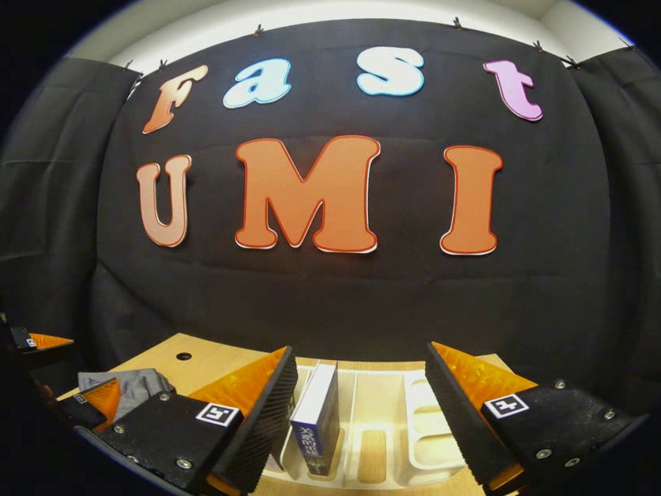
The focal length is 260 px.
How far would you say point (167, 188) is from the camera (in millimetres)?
610

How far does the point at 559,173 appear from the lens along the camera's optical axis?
0.442m

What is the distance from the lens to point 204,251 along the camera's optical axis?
0.639m

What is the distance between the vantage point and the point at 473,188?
498mm

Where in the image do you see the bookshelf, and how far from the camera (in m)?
(424, 427), 0.228 m

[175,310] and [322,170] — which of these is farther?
[175,310]

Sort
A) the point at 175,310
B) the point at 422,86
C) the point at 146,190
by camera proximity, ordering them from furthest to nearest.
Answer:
the point at 175,310, the point at 146,190, the point at 422,86

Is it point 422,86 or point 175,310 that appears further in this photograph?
point 175,310

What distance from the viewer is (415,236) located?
0.544 m

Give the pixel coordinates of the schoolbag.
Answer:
[124,383]

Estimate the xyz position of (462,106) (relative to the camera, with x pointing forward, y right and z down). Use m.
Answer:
(0.465, 0.319, -0.402)

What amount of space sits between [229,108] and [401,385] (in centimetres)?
83.3

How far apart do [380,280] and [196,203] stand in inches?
21.09

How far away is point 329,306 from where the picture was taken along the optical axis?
61.8 centimetres

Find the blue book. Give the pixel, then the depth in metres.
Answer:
(317, 414), 0.224 metres

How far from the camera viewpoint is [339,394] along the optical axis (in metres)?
0.361

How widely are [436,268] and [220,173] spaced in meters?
0.605

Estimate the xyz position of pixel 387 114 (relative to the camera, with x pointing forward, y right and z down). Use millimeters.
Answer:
(501, 126, -357)

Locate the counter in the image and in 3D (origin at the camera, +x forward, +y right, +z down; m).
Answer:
(215, 355), at (0.667, -0.370, 0.383)

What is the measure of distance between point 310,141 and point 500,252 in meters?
0.553

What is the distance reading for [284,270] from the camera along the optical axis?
61.2cm
